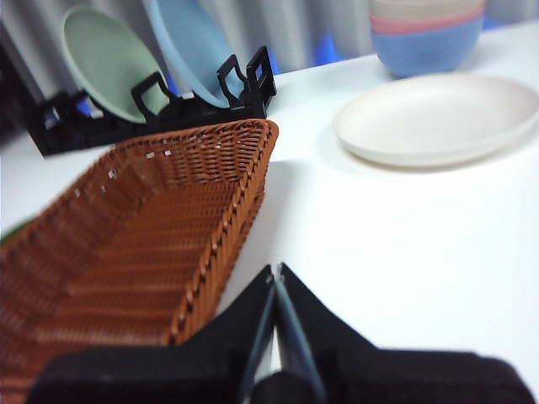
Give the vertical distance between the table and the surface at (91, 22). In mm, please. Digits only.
172
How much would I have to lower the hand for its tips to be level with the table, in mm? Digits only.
103
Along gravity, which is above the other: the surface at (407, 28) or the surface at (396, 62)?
surface at (407, 28)
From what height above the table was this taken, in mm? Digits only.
193
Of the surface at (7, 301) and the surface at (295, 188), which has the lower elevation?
surface at (295, 188)
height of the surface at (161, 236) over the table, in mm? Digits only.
0
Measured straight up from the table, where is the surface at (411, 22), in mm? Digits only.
86
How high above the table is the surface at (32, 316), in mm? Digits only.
23
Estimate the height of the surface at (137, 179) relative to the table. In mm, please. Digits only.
24
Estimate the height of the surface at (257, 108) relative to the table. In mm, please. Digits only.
17
